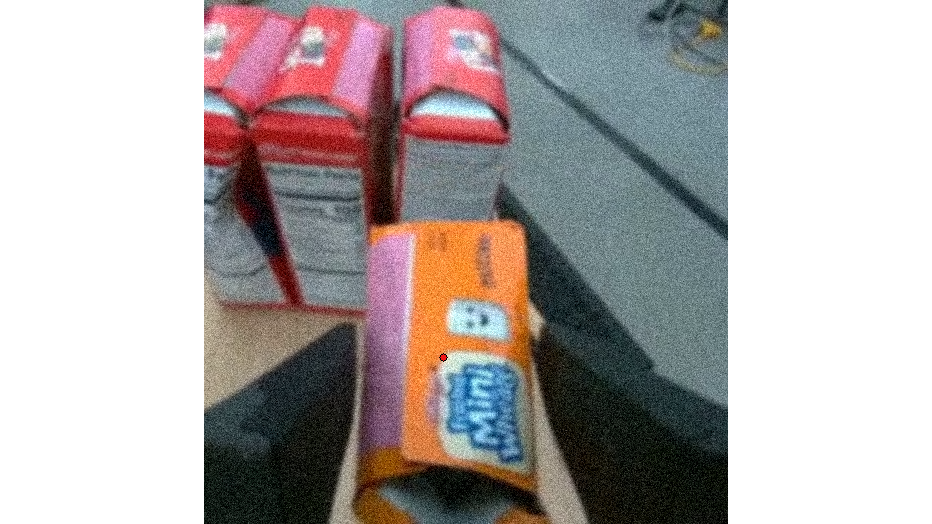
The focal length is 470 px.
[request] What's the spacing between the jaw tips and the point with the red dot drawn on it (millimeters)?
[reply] 15 millimeters.
